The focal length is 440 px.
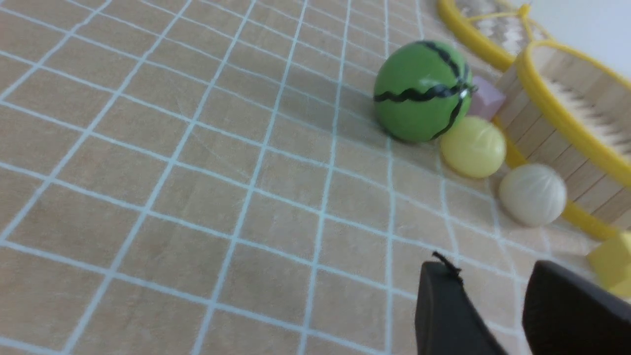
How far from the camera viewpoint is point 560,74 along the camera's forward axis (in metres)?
0.519

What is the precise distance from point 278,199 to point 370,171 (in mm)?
85

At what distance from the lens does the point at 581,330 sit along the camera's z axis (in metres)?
0.092

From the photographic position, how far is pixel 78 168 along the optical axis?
0.218 meters

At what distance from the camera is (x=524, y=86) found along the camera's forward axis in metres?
0.401

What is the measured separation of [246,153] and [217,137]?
2.0cm

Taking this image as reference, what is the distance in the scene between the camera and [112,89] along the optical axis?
0.862 feet

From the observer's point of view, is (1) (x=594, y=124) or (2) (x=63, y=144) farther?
(1) (x=594, y=124)

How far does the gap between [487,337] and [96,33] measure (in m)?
0.297

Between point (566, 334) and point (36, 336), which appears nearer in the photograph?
point (566, 334)

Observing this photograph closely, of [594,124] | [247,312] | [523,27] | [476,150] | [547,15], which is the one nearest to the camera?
[247,312]

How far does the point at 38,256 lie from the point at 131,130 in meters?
0.089

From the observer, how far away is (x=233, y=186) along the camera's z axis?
9.97 inches

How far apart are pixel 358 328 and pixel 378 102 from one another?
0.180 metres

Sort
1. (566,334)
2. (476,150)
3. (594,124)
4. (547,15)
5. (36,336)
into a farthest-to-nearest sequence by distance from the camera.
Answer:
(547,15)
(594,124)
(476,150)
(36,336)
(566,334)

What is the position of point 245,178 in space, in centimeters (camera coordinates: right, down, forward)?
(-4.3, -0.3, 26.1)

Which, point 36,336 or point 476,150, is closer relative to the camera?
point 36,336

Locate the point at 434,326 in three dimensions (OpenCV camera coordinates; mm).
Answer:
(23, 28, 89)

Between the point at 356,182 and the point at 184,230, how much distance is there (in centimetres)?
12.7

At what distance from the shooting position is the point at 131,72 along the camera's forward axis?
0.914ft

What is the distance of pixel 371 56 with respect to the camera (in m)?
0.434

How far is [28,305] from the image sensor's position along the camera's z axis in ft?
0.554

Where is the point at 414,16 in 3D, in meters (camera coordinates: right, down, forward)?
(0.119, -0.204, 0.547)
